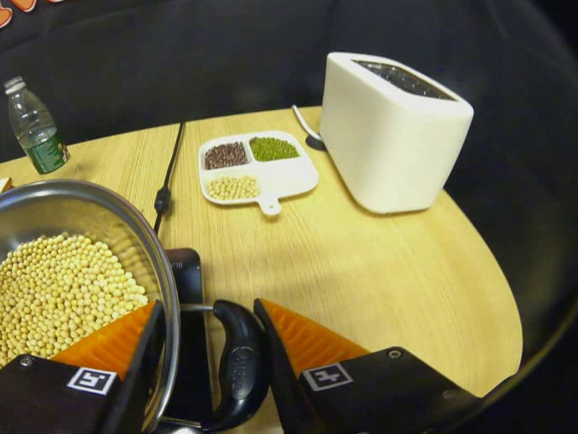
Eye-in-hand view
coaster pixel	not in frame
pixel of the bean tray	(257, 166)
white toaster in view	yes
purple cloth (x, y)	not in this picture
